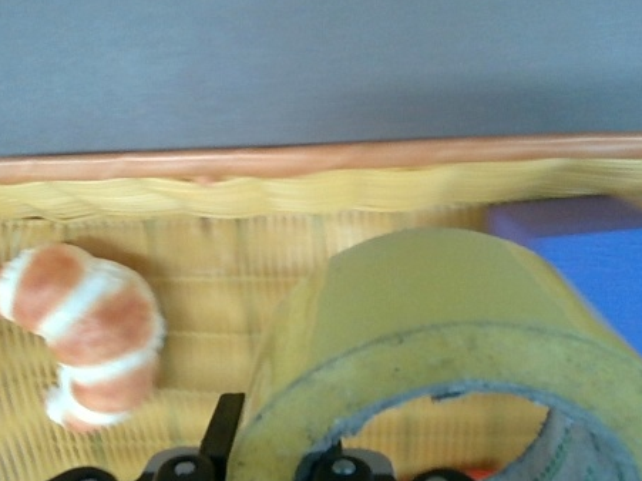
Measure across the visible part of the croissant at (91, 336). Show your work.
True size ≈ 9.2 cm
Edges: (42, 247), (132, 410)
Apparent size = sqrt((132 - 42)^2 + (410 - 247)^2) = 186 px
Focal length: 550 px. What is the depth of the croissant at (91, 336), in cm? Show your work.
Distance = focal length * true size / apparent size = 550 * 9.2 / 186 = 27.2 cm
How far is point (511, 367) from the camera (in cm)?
10.7
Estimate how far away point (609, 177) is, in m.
0.244
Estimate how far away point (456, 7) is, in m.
0.265
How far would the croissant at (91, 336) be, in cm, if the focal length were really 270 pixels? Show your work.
Distance = focal length * true size / apparent size = 270 * 9.2 / 186 = 13.4 cm
